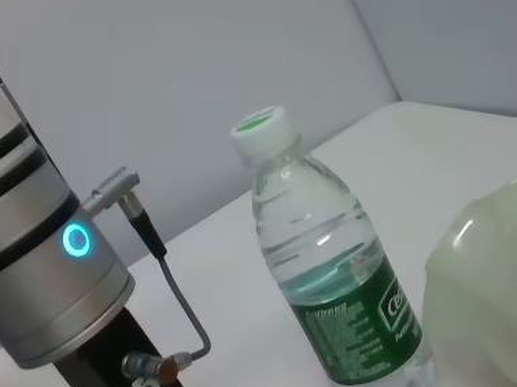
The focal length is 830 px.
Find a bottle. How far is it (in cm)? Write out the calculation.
Location: (327, 260)
Edge pixels: (280, 287), (377, 238)
Size in the image = √((377 − 280)² + (287 − 238)²) = 109 px
True size ≈ 5.7 cm
Depth = focal length × true size / size in the image = 830 × 5.7 / 109 = 43.4 cm
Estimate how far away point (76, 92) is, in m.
0.822
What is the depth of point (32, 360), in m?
0.361
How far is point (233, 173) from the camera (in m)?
0.891
